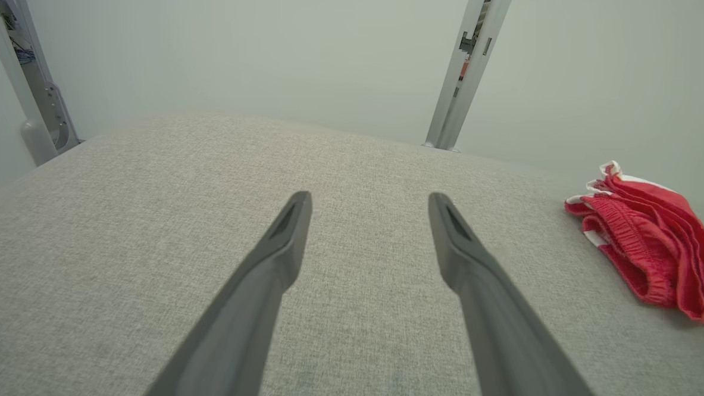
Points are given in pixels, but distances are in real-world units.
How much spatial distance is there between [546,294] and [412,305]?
0.110m

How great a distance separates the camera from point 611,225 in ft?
0.802

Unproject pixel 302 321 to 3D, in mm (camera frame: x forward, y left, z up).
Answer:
(181, 30, -75)

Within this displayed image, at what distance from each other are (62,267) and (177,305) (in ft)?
0.285

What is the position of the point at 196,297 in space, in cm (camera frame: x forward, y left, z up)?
(18.5, 9.7, -6.2)

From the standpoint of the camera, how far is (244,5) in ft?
1.933

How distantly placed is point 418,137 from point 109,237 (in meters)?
0.649

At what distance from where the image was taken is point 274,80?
0.677 m

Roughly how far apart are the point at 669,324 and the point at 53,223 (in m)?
0.479

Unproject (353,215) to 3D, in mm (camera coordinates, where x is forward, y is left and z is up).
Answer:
(261, -1, -15)

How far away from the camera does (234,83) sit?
2.263ft

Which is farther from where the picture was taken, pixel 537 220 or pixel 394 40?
pixel 394 40

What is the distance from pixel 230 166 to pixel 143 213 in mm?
89

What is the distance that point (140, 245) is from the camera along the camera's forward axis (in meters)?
0.210

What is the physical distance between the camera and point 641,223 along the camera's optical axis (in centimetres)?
22.8

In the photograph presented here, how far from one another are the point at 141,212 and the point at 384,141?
299mm

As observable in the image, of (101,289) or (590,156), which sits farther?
(590,156)

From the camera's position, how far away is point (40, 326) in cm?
15.9

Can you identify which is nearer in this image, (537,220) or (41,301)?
(41,301)

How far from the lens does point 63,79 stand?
72.0cm

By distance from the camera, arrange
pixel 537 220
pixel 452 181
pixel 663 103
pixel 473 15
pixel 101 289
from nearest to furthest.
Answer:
pixel 101 289
pixel 537 220
pixel 452 181
pixel 473 15
pixel 663 103

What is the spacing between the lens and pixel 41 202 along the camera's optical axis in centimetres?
23.3

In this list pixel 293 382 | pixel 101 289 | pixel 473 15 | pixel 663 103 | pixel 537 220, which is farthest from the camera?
pixel 663 103
